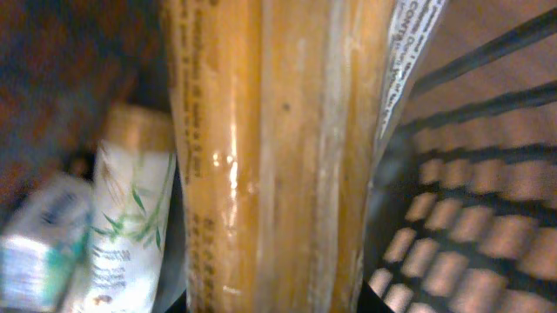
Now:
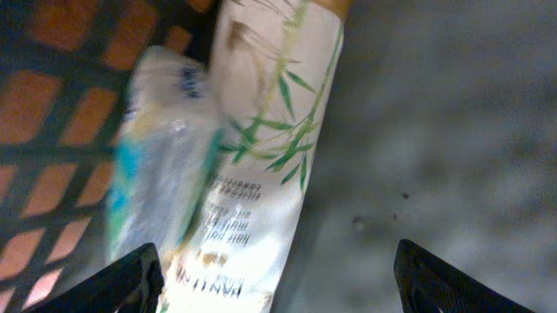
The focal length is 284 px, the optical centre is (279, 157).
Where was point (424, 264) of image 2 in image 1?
on the gripper
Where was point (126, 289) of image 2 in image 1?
on the gripper
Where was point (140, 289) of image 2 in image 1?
on the gripper
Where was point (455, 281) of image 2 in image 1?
on the gripper
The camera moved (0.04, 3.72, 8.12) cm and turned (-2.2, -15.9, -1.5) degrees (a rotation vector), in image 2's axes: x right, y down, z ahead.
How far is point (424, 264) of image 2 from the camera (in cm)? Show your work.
Same point in image 1: it moves with the camera, so can't triangulate
Depth by eye: about 7.8 cm
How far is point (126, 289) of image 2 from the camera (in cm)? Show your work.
Same point in image 1: it moves with the camera, so can't triangulate
Depth by eye: about 7.5 cm
